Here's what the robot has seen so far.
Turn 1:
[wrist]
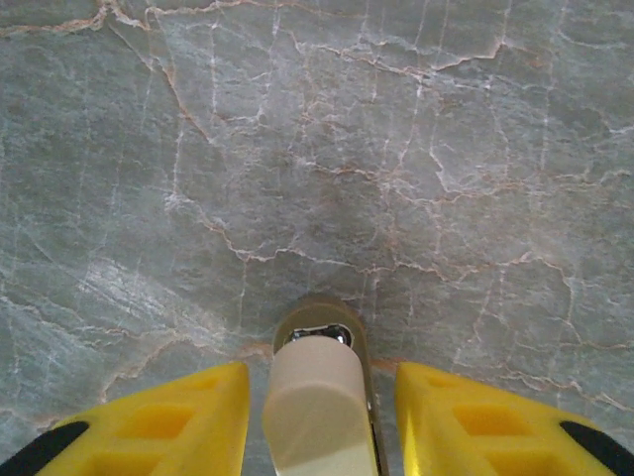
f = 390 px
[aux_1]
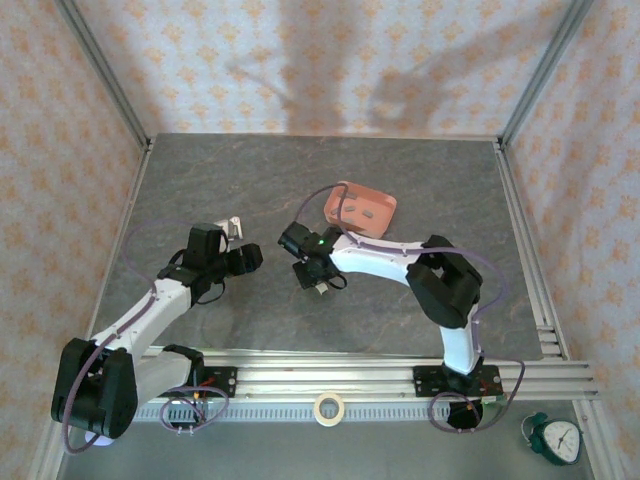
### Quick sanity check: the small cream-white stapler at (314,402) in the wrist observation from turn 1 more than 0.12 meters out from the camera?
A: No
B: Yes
A

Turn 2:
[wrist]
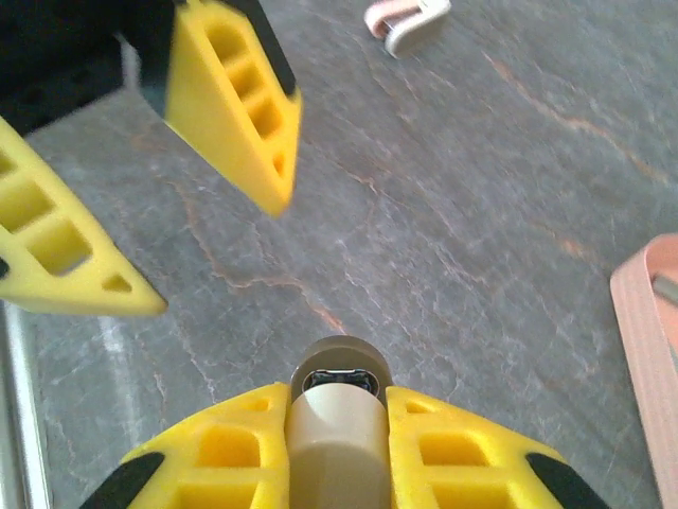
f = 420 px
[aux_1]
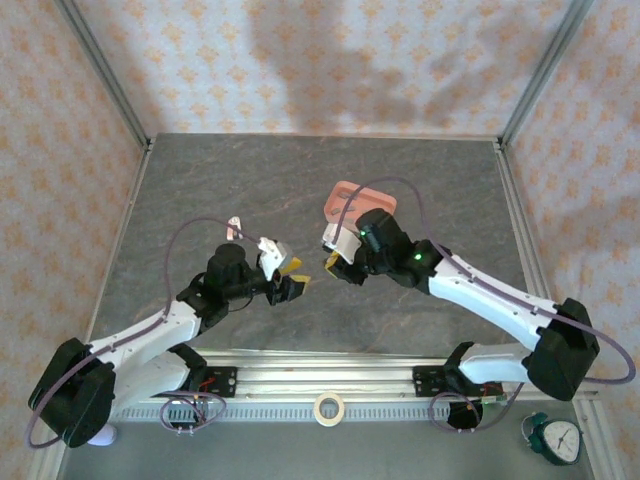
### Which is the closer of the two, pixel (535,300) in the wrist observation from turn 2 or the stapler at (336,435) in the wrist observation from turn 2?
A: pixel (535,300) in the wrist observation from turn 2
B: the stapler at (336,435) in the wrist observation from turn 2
B

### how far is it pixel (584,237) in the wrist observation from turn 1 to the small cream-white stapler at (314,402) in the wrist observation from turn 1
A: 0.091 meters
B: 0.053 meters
A

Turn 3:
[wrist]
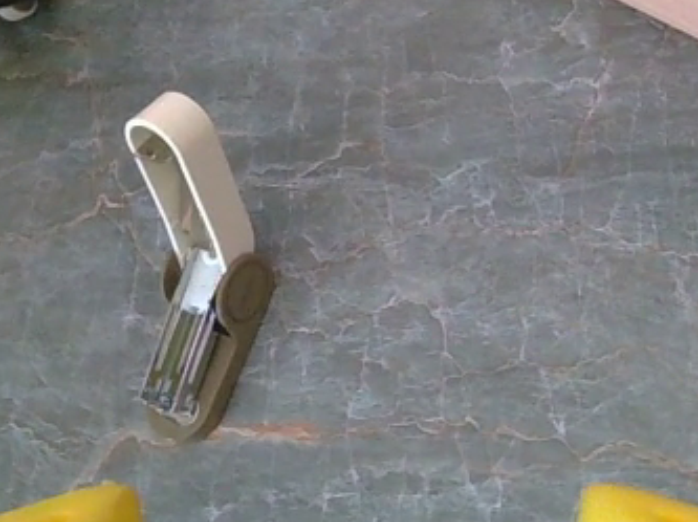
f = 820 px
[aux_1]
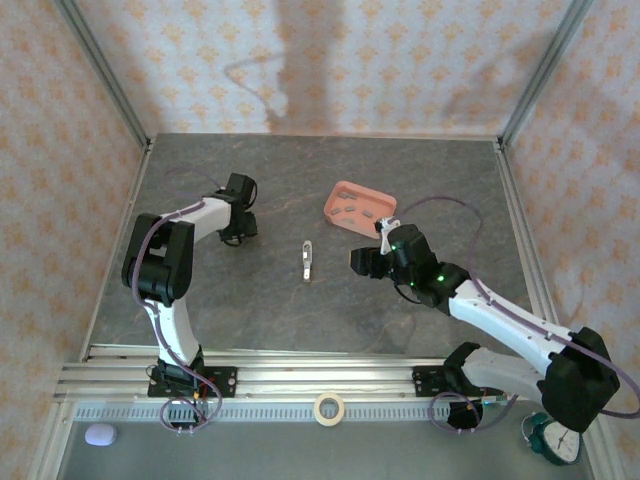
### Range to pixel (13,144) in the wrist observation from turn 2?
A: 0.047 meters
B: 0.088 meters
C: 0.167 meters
B

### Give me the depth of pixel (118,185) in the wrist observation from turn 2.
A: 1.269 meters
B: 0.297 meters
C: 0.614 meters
B

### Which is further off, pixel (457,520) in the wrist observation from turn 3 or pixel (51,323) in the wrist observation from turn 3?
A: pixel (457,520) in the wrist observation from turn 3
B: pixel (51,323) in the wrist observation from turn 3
B

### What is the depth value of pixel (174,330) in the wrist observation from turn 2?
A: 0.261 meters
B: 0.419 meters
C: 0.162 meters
A

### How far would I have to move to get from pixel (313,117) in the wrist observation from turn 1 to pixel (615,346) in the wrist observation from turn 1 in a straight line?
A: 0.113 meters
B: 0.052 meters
A

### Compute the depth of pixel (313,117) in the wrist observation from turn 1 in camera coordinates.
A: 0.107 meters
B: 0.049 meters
A

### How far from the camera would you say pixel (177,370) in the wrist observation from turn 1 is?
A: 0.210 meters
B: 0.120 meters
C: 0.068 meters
B

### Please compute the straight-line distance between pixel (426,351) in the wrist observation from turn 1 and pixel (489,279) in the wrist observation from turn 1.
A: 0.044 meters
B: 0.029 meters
B

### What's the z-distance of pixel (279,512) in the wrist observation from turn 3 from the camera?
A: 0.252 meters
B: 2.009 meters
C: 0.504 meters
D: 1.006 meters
A

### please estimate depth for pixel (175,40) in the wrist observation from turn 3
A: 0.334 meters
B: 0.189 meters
A

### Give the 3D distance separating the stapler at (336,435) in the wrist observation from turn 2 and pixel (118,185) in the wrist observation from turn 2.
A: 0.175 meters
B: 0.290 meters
B

